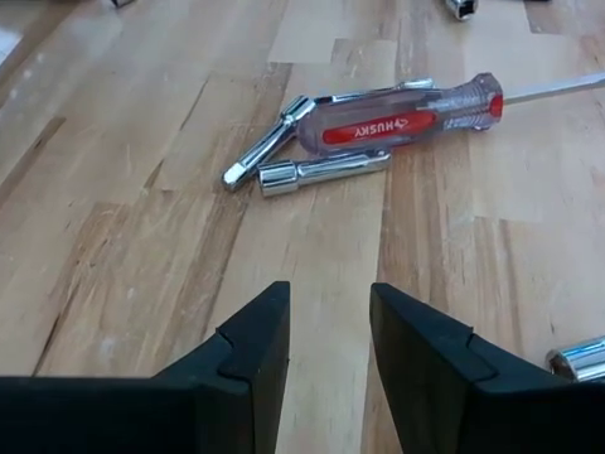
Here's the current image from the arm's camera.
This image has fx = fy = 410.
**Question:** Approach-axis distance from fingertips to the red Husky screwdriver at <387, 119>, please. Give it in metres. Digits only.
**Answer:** 0.121

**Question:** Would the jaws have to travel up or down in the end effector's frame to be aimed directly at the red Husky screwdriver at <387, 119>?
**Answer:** up

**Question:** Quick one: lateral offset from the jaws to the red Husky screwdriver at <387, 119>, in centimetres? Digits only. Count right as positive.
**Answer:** +3.8

